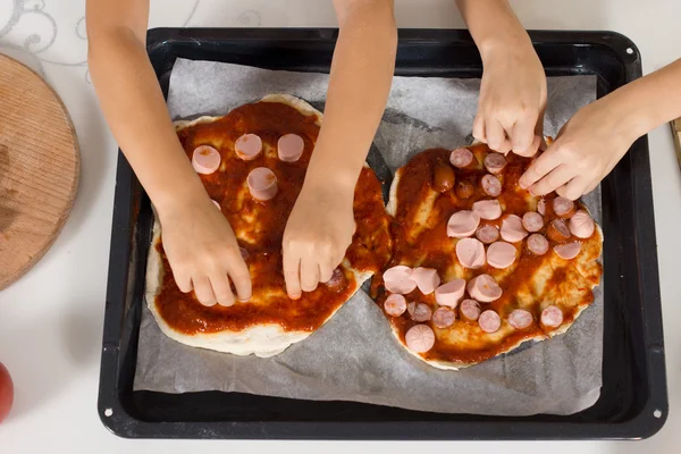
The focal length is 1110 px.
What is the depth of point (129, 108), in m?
0.849
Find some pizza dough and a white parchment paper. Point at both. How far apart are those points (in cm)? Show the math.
Pizza dough: pixel (263, 233), depth ~ 93.1 cm
White parchment paper: pixel (360, 321), depth ~ 91.7 cm
Offset in the image plane ~ 10.9 cm
Depth offset = 93.1 - 91.7 = 1.4 cm
Distance = sqrt(offset in the image plane**2 + depth offset**2) = sqrt(10.9**2 + 1.4**2) = 11.0 cm
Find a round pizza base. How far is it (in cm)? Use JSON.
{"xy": [254, 333], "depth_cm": 90.2}
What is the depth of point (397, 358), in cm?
90.5
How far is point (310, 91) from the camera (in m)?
0.991
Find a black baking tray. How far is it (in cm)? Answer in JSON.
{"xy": [358, 419], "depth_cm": 88.3}
